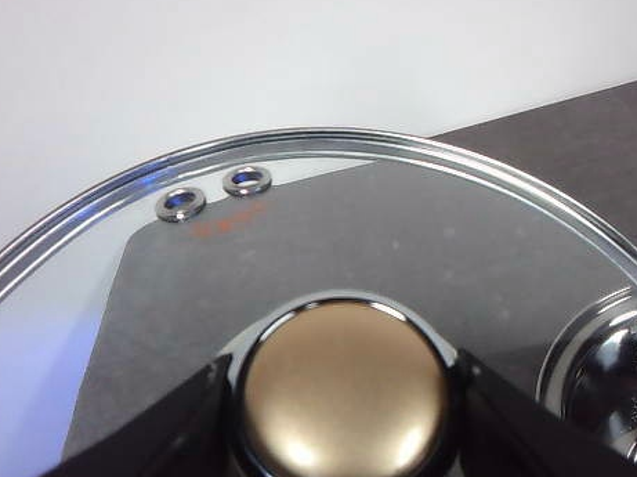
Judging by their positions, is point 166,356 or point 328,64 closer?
point 166,356

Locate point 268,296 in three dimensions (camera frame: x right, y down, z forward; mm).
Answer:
(-56, 66, 708)

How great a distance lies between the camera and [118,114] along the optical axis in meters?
0.802

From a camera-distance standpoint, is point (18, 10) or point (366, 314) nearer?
point (366, 314)

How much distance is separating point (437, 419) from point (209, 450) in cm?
3.9

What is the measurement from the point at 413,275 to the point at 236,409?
56.0cm

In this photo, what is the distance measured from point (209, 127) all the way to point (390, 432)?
0.768 metres

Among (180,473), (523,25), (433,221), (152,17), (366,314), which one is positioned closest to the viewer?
(180,473)

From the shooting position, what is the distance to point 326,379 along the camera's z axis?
110 millimetres

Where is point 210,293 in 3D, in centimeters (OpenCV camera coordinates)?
(-12.4, 6.4, 72.6)

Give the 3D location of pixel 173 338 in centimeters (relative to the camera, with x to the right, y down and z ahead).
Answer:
(-16.2, 11.2, 70.8)

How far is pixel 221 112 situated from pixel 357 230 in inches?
10.01

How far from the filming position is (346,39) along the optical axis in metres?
0.788

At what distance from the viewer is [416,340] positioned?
11.4 centimetres

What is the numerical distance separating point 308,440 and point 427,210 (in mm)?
604

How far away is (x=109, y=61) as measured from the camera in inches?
29.86

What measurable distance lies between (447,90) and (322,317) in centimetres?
78.7

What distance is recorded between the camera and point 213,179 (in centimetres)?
25.2

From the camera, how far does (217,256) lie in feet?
2.414

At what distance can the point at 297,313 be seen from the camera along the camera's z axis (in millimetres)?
118

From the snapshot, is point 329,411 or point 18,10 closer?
point 329,411

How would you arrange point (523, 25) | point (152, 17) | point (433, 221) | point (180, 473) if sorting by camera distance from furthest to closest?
1. point (523, 25)
2. point (152, 17)
3. point (433, 221)
4. point (180, 473)

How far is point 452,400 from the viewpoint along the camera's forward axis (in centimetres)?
11.1
